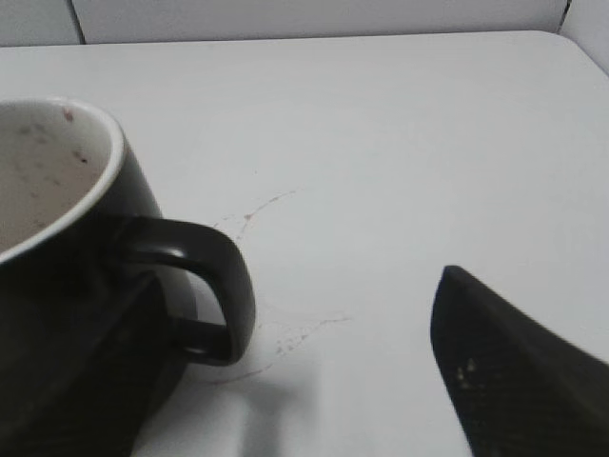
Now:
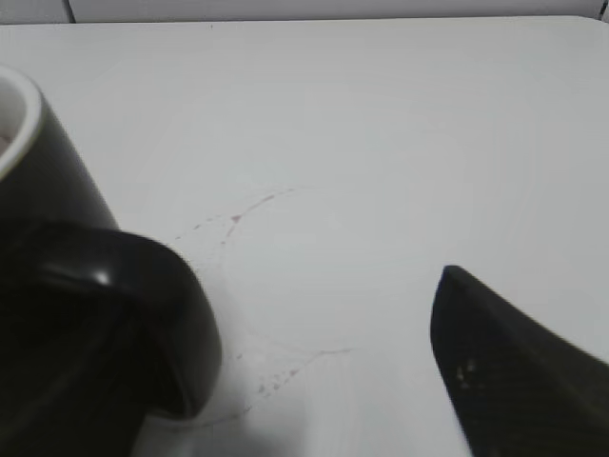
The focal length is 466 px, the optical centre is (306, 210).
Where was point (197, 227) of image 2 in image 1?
[217, 224]
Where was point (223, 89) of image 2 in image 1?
[230, 104]
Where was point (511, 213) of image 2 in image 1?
[480, 208]
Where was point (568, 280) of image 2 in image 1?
[525, 260]
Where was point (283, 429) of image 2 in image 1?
[298, 379]
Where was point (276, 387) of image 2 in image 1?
[290, 348]
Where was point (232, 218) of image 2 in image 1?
[245, 217]
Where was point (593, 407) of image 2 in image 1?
on the gripper
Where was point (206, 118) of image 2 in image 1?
[217, 130]
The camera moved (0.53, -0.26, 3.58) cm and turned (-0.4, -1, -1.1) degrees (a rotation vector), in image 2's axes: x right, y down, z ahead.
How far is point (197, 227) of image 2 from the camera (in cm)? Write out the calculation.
Same point in image 1: (217, 224)
Lens distortion: small
Without the rotation = (217, 224) rotated by (0.4, 1, 1.1) degrees = (225, 219)
Parallax in x = 225 − 197 = 28 px
Pixels from centre = 225 − 306 = -81 px
Depth = (focal length × move right − pixels from centre × move ahead) / parallax = (466 × 0.53 − (-81) × 3.58) / 28 = (246.98 − (-289.98)) / 28 = 536.96 / 28 = 19.2 cm
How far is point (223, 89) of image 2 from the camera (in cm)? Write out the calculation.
Same point in image 1: (230, 104)
Lens distortion: small
Without the rotation = (230, 104) rotated by (0.4, 1, 1.1) degrees = (240, 99)
Parallax in x = 240 − 223 = 17 px
Pixels from centre = 240 − 306 = -66 px
Depth = (focal length × move right − pixels from centre × move ahead) / parallax = (466 × 0.53 − (-66) × 3.58) / 17 = (246.98 − (-236.28)) / 17 = 483.26 / 17 = 28.4 cm
